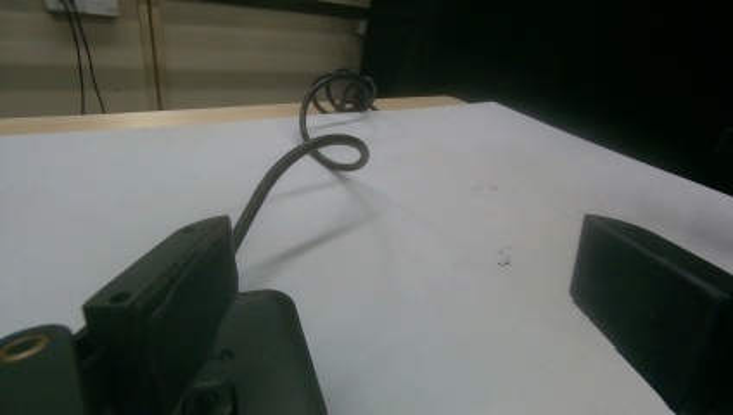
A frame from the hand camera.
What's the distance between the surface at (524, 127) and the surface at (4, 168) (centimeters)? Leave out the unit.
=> 63
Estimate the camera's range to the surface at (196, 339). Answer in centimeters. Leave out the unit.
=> 7
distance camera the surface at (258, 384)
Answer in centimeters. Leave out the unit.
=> 11
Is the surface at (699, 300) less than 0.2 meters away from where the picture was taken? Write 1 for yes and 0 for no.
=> 1
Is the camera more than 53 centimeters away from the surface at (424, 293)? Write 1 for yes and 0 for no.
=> 0
